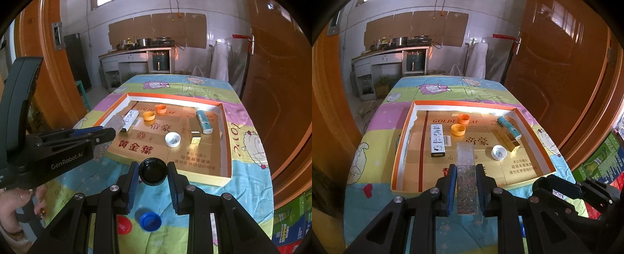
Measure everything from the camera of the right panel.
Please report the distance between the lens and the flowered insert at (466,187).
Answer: about 110 millimeters
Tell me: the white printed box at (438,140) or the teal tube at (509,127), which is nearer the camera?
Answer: the white printed box
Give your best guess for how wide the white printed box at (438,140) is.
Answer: about 25 millimeters
